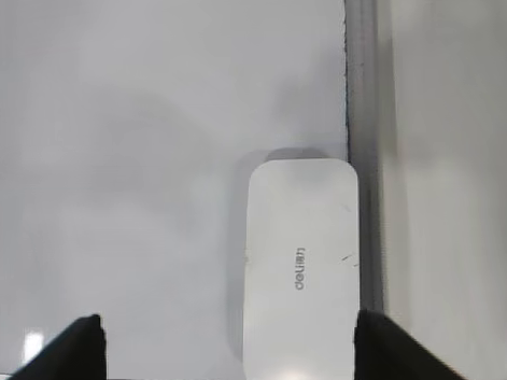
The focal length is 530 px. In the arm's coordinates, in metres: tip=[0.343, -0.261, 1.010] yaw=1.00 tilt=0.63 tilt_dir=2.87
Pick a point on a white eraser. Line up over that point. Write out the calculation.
White eraser: pixel (301, 298)
Spot straight below the gripper: (287, 337)
Error right in the picture ≈ 0.009 m
Error up in the picture ≈ 0.020 m
Picture right, in the arm's axes = (cos(yaw), sin(yaw)) = (cos(1.00), sin(1.00)) = (0.540, 0.841)
Picture up, in the arm's axes = (-sin(yaw), cos(yaw)) = (-0.841, 0.540)
Move = error right × picture right + error up × picture up = 0.009 × (0.540, 0.841) + 0.020 × (-0.841, 0.540) = (-0.012, 0.018) m
New position = tip + move = (0.343, -0.261) + (-0.012, 0.018) = (0.331, -0.243) m
Distance to move = √((-0.012)² + 0.018²) = 0.022 m
Lined up to begin with (within 0.02 m)? 0.022 ≥ 0.02, so no
